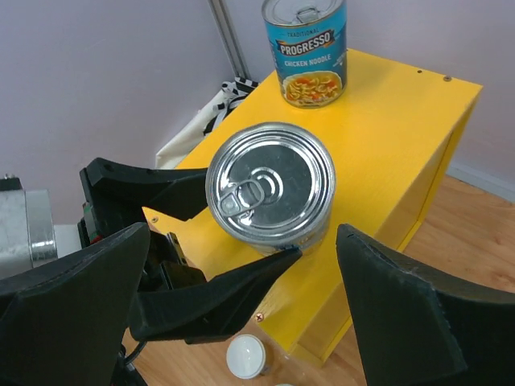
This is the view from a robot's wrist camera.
In the gripper's forward direction, the gap from the tips to the can seen at (304, 28) measures 23 cm.
